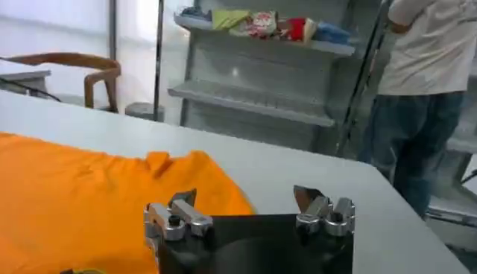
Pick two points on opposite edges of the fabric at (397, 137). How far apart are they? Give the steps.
True size ≈ 33.0 cm
Opposite edges: (367, 127), (442, 154)
Size in pixels = sqrt((442 - 367)^2 + (154 - 127)^2) = 80 px
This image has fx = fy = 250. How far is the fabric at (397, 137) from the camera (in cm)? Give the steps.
Depth = focal length * true size / size in pixels = 250 * 33.0 / 80 = 103.1 cm
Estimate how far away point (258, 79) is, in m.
1.61
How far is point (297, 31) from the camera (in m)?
1.14
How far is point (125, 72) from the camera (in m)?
1.97
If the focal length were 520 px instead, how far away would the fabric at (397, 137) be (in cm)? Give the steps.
Depth = focal length * true size / size in pixels = 520 * 33.0 / 80 = 214.5 cm
